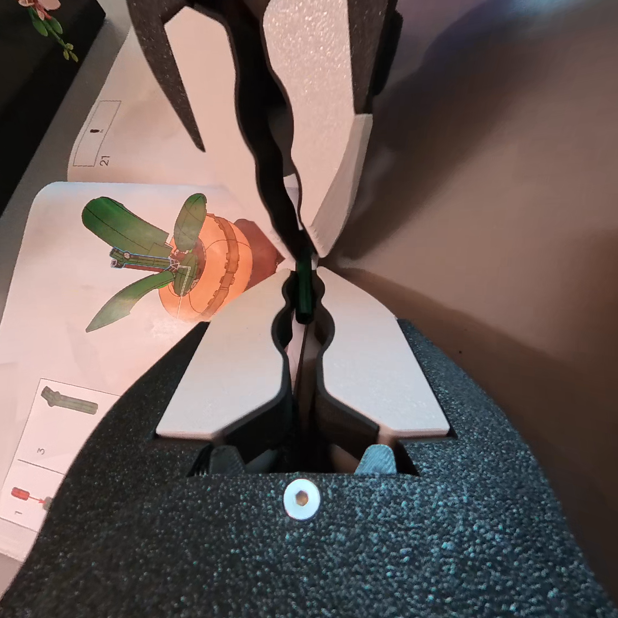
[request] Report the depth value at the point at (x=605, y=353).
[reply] That's 4.8in.
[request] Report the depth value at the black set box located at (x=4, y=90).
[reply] That's 7.0in.
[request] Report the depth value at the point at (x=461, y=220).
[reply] That's 5.6in.
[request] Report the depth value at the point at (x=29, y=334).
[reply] That's 6.6in.
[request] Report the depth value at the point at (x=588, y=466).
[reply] That's 4.5in.
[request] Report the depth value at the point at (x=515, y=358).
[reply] That's 4.9in.
